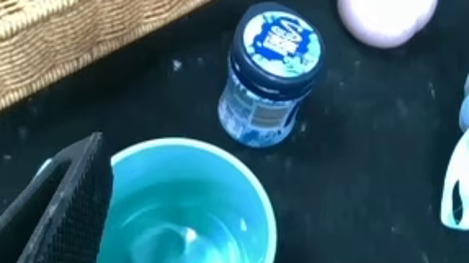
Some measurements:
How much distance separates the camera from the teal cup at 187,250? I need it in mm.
292 millimeters

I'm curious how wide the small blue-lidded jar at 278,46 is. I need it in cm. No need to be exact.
4 centimeters

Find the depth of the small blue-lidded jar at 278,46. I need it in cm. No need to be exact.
27 centimeters

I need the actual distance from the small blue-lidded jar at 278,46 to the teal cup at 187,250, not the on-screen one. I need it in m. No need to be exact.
0.12 meters

